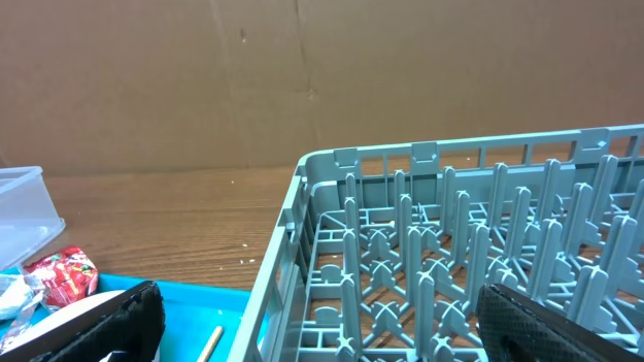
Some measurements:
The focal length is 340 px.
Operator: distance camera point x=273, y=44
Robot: 564 mm.
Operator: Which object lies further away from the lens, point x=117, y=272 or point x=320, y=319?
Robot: Point x=117, y=272.
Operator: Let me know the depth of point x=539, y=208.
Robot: 378 mm.
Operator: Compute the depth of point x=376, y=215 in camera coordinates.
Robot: 439 mm.
